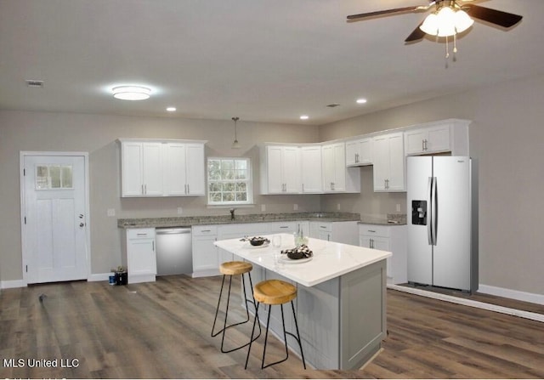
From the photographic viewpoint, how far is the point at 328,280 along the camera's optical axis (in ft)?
10.5

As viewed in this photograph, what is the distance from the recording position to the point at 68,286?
6.66 m

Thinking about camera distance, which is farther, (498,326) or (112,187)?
(112,187)

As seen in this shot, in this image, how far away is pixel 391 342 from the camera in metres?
3.90

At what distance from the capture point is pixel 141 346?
393 cm

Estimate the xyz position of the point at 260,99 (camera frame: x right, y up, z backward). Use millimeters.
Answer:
(-164, 1303, -6141)

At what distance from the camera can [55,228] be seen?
6844mm

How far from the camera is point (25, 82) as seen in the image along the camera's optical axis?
494 cm

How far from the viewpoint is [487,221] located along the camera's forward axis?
5.60 meters

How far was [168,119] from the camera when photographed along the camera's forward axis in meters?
7.59

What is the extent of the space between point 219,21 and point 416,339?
10.7 feet

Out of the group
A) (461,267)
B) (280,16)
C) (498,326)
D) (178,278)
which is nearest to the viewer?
(280,16)

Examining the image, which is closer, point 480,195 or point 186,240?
point 480,195

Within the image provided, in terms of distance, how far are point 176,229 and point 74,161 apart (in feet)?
6.50

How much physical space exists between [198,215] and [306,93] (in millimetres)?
3224

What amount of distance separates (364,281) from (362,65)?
7.84ft

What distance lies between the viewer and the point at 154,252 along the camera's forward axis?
6.84 m

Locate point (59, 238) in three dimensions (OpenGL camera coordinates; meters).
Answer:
(-3.40, -0.78, -6.87)

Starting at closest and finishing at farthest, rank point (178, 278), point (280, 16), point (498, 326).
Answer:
point (280, 16), point (498, 326), point (178, 278)

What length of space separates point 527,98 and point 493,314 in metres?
2.61

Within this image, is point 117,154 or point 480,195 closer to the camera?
point 480,195

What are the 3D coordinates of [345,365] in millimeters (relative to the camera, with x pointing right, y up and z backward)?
(543, -1294, -3168)

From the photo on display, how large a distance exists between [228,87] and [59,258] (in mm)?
4009
